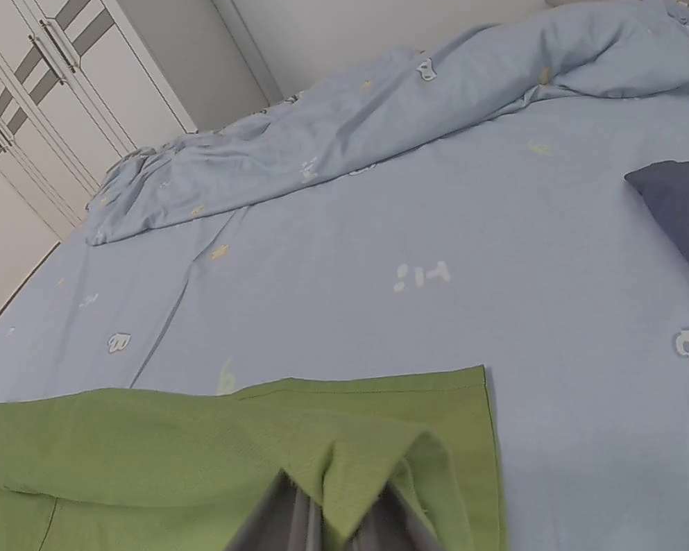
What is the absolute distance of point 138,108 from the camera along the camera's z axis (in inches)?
43.85

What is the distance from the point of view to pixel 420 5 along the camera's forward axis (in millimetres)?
1116

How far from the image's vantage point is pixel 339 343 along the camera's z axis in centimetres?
29.4

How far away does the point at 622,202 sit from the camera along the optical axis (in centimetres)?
27.6

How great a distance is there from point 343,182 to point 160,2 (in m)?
1.147

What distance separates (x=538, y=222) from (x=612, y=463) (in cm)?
21.2

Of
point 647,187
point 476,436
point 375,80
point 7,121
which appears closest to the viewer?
point 476,436

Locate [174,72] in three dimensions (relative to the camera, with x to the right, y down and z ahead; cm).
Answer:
(-57.0, -69.3, 103.9)

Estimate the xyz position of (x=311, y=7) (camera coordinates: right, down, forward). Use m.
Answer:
(-0.118, -1.047, 1.196)

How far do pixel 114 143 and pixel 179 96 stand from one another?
441 mm

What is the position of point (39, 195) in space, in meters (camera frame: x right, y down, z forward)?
(-1.759, -0.471, 1.625)

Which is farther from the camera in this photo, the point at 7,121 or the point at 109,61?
the point at 7,121

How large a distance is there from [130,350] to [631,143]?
2.111ft

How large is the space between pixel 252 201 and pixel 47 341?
473 millimetres

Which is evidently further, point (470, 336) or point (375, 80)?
point (375, 80)

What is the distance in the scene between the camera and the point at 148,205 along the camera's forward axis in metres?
0.706

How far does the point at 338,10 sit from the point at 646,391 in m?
1.504

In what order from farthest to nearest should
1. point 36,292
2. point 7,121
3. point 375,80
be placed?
point 7,121 > point 36,292 > point 375,80

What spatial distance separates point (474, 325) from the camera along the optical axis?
0.258 m

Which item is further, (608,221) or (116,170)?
(116,170)

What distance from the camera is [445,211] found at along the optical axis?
0.365m

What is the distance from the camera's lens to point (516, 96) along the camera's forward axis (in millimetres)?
461

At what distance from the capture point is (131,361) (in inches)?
15.26
